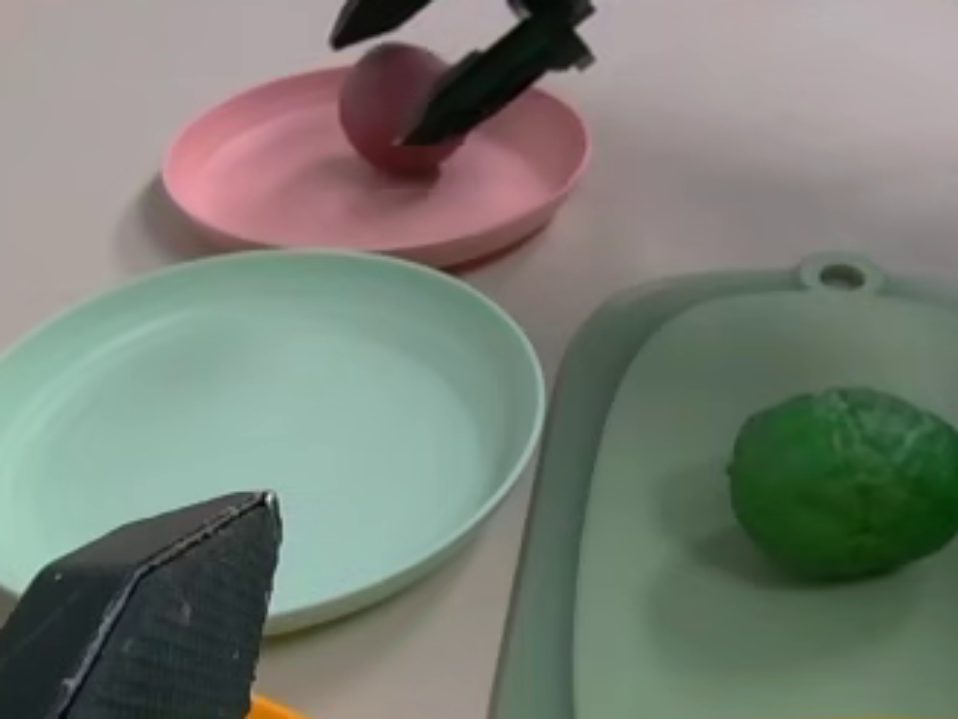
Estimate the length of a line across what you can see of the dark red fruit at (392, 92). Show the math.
Actual size ~ 5.9 cm
Opposite edges: (383, 44), (409, 179)
Apparent size = sqrt((409 - 383)**2 + (179 - 44)**2) = 137 px
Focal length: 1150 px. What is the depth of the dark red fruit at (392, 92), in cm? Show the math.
Depth = focal length * actual size / apparent size = 1150 * 5.9 / 137 = 49.5 cm
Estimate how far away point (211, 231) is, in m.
0.47
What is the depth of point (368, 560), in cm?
33.6
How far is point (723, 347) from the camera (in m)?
0.42
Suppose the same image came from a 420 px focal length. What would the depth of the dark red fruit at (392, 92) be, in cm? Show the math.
Depth = focal length * actual size / apparent size = 420 * 5.9 / 137 = 18.1 cm
